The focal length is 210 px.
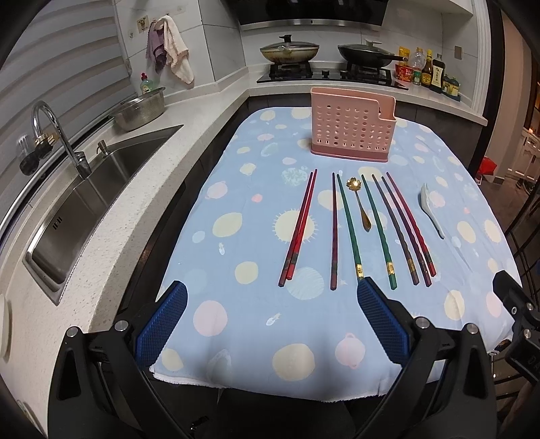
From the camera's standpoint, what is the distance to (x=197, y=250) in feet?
1.01

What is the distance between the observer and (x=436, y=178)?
1.188 ft

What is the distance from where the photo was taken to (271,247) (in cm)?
30.0

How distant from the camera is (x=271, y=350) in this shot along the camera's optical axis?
20.3cm

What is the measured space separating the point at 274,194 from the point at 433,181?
36.1 centimetres

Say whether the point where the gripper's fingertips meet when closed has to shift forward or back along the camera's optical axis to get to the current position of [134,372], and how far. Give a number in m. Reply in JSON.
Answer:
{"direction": "back", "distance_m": 0.089}

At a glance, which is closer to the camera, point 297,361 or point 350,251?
point 297,361

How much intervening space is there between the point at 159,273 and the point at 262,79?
37.81 inches

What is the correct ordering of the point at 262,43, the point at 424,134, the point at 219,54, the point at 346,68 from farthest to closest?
1. the point at 262,43
2. the point at 346,68
3. the point at 219,54
4. the point at 424,134

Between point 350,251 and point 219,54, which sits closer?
point 350,251

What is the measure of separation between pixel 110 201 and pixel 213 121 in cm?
49.4

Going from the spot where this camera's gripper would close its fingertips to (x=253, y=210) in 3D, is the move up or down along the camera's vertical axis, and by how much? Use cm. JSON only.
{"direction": "up", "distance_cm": 5.0}

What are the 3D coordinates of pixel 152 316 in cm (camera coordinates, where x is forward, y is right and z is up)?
(7.3, -5.2, -4.2)

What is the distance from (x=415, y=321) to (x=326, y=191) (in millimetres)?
317

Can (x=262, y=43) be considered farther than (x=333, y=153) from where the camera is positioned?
Yes

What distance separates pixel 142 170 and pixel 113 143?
1.556 ft

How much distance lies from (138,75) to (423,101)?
54.55 inches

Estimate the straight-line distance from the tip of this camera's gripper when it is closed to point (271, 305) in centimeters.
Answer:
13.3

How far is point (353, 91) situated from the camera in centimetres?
36.4

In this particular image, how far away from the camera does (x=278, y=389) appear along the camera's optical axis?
17.1 centimetres

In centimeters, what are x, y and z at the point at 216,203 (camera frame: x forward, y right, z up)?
(37.2, -9.9, 3.0)

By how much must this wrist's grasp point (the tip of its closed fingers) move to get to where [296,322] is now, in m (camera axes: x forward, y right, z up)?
(0.093, 0.031, -0.087)

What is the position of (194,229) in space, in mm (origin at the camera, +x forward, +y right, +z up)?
(338, -130, -17)

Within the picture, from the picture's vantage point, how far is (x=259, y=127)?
57.6cm

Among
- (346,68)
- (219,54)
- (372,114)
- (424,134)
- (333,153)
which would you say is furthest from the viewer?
(346,68)

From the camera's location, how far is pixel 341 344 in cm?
19.7

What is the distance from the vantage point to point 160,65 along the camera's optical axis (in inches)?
25.88
